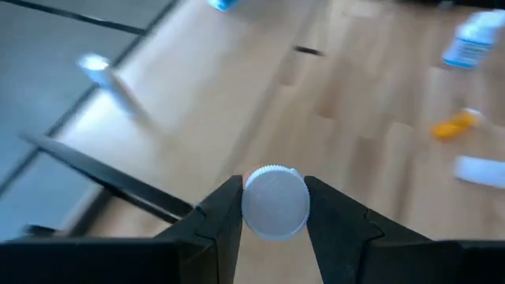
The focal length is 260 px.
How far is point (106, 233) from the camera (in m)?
0.372
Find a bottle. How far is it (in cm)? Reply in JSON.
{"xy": [474, 40], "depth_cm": 41.1}
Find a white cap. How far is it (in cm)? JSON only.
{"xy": [276, 198], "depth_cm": 9.2}
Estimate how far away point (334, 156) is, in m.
0.395
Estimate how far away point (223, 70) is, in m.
0.297
